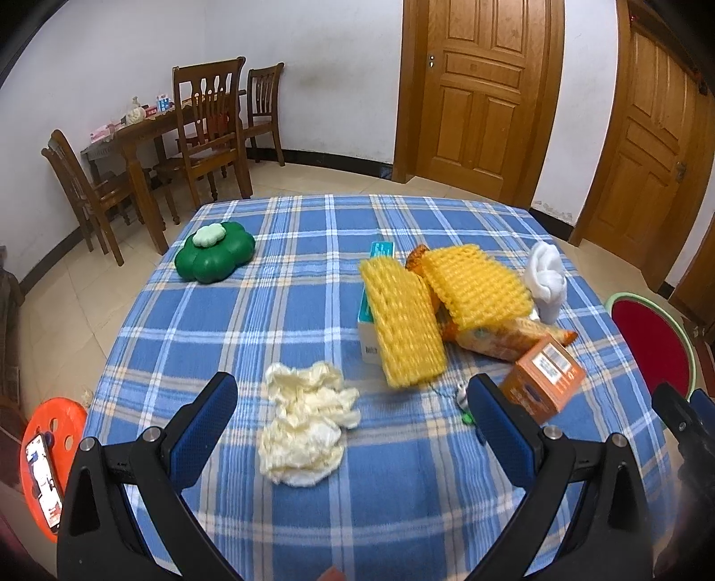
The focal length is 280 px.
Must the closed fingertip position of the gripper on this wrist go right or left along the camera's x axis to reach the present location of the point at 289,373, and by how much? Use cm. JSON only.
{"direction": "left", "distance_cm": 3.5}

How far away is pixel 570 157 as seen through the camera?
1088 mm

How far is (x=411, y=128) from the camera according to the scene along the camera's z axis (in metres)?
1.574

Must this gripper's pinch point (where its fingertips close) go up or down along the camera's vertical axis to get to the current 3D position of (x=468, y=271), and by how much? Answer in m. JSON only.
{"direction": "up", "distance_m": 0.052}

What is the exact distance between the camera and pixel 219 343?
0.208m

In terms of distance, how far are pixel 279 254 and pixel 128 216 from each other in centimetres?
230.3

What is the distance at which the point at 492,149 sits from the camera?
1.507 meters

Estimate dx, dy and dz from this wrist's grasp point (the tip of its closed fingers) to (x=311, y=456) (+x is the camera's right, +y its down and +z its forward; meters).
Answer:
(-0.022, 0.049, -0.006)

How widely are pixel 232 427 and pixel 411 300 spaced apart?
0.489 ft

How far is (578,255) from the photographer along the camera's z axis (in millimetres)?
1308

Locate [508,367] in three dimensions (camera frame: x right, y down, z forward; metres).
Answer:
(0.126, 0.058, 0.194)

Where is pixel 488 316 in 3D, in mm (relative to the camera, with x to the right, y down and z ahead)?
(84, 13, 157)

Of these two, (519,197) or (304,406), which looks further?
(519,197)

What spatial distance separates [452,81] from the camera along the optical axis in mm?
1322

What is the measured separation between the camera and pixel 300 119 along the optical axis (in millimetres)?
1818

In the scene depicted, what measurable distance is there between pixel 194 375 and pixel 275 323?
8.2cm

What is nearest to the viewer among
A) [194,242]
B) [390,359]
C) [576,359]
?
[390,359]

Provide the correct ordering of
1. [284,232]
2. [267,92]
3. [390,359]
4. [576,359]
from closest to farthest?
[390,359] < [576,359] < [284,232] < [267,92]

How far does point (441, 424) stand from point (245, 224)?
32.9 centimetres

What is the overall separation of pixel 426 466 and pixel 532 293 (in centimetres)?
15.2

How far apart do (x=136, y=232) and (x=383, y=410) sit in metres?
2.068

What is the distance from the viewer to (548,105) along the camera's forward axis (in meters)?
0.968

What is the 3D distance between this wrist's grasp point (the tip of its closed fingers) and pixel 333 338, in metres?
0.087

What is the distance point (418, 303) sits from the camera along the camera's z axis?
0.186 m

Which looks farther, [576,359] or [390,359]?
[576,359]

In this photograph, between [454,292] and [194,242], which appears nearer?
[454,292]

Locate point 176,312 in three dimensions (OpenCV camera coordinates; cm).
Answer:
(-17.5, 1.6, 23.0)
